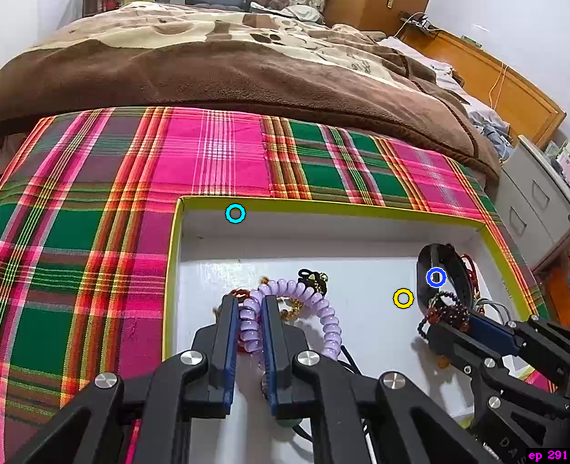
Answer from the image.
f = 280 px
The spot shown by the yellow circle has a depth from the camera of 7.2 in.
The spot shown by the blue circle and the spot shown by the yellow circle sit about 1.2 in from each other.
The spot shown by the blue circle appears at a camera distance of 7.0 in.
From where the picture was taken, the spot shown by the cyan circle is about 6.4 in away.
